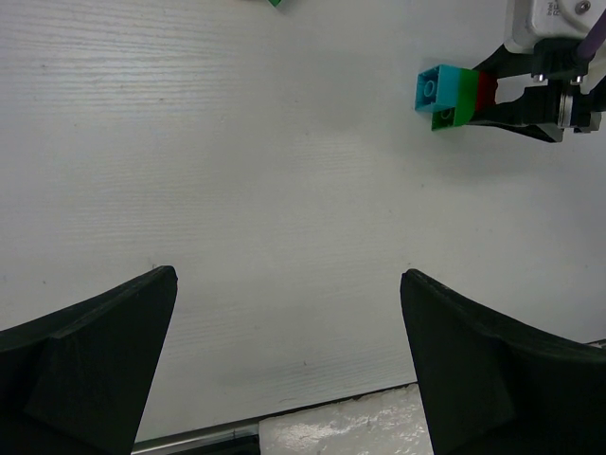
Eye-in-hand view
As viewed by the camera, the gripper fingers sit, relative to the glossy square teal brick at (x=436, y=82), on the left.
For the green lego at (x=453, y=118) to be centred across the width of the image, it must move to the left.
